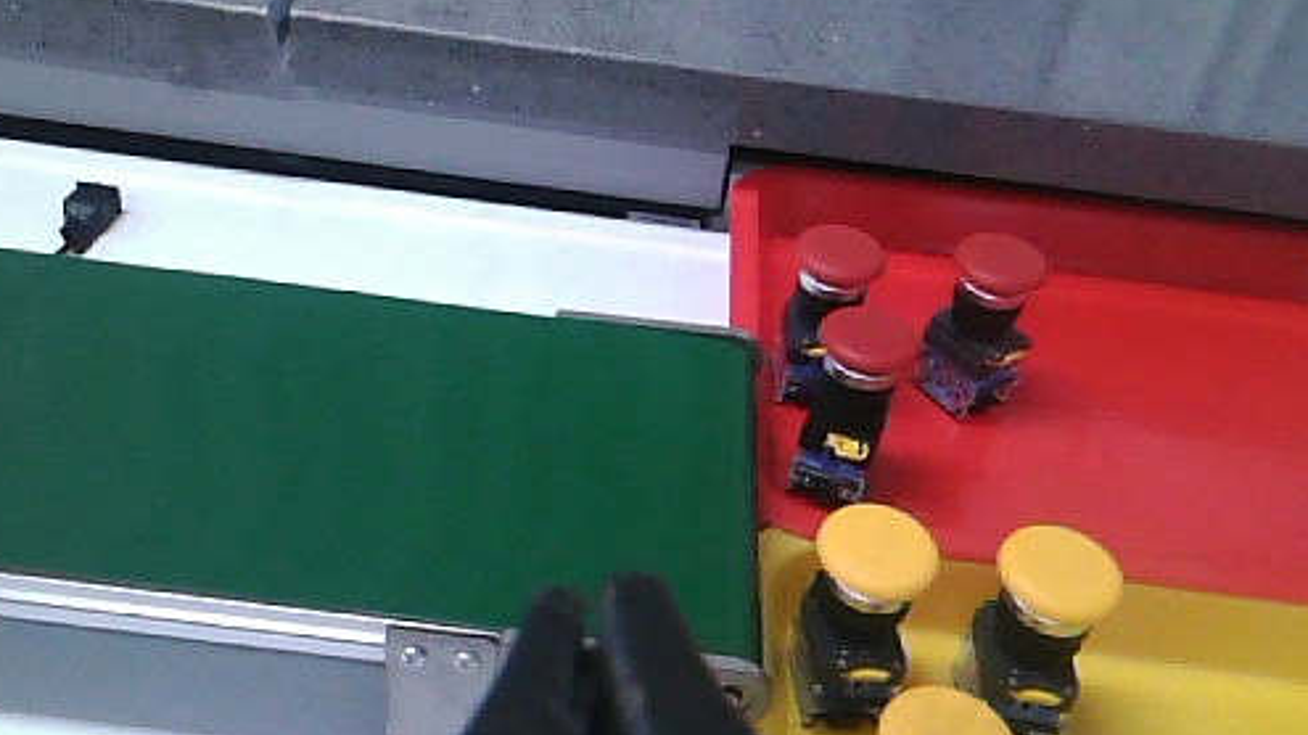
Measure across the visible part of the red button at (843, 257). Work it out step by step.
Physical size ≈ 3.5 cm
Edge pixels: (801, 257), (886, 257)
Size in pixels = 886 - 801 = 85 px
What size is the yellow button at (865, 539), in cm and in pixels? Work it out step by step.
Physical size ≈ 3.5 cm
Edge pixels: (837, 511), (917, 591)
Size in pixels = √((917 - 837)² + (591 - 511)²) = 113 px
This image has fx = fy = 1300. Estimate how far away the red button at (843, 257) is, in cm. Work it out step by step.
Distance from the camera = focal length × physical size / size in pixels = 1300 × 3.5 / 85 = 53.5 cm
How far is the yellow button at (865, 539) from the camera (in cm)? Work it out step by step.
Distance from the camera = focal length × physical size / size in pixels = 1300 × 3.5 / 113 = 40.3 cm
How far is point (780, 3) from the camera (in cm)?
67.0
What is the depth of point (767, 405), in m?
0.563
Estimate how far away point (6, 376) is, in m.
0.445
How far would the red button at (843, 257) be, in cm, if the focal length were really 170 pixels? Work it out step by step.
Distance from the camera = focal length × physical size / size in pixels = 170 × 3.5 / 85 = 7.0 cm
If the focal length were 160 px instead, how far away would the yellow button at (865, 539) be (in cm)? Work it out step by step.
Distance from the camera = focal length × physical size / size in pixels = 160 × 3.5 / 113 = 5.0 cm
